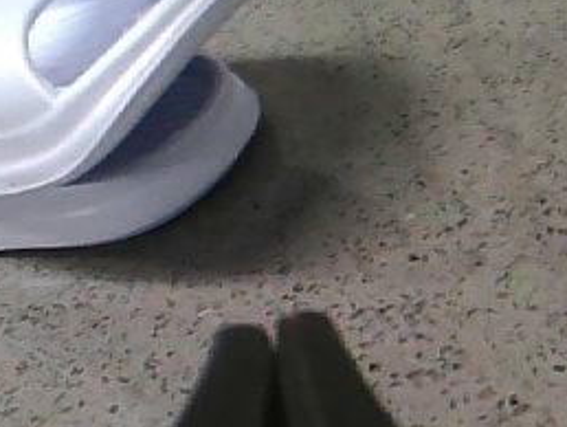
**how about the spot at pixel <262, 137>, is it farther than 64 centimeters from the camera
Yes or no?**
no

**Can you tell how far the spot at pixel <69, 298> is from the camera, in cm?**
32.6

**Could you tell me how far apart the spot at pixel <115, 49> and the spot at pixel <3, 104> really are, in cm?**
3.8

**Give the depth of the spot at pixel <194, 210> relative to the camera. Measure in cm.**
33.2

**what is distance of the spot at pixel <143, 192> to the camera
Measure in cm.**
31.3

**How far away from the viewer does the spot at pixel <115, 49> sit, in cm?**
24.5

